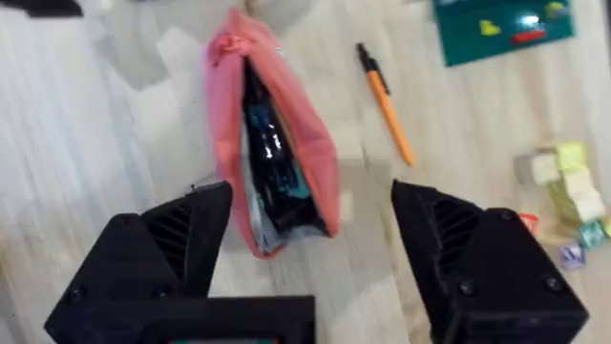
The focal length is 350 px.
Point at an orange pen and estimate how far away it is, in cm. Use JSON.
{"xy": [387, 106], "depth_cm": 38.2}
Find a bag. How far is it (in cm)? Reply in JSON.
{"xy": [278, 162], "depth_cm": 34.6}
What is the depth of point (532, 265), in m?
0.115
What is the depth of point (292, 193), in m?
0.354
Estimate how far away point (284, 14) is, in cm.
37.0
